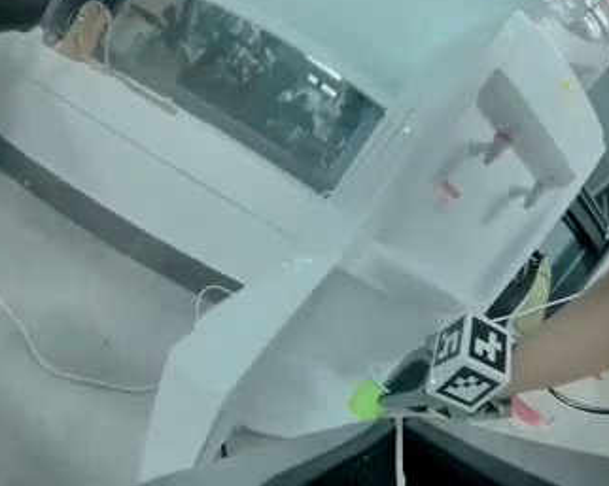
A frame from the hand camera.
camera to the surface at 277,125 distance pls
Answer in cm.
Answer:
99.5cm.
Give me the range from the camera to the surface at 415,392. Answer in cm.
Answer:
30.1cm.
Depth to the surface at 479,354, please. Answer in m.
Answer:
0.219m.
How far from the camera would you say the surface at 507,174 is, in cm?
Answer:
37.4cm.
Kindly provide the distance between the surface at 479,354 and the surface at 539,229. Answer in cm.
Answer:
34.6cm.
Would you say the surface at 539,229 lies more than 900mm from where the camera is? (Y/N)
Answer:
N.
